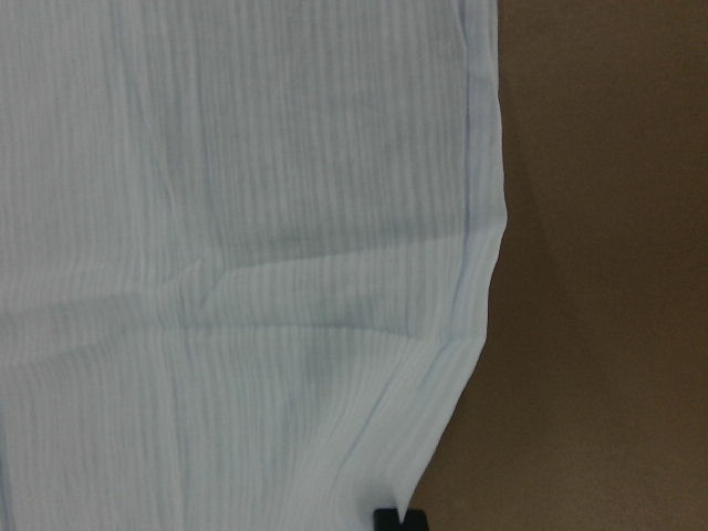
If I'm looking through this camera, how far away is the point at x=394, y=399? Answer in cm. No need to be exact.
22
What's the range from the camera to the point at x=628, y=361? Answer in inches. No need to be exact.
8
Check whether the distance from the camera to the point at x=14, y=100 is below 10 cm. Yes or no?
no
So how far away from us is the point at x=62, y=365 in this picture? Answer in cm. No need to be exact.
25
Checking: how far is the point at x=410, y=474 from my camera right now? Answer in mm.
203
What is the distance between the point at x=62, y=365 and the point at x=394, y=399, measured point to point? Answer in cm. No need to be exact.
17
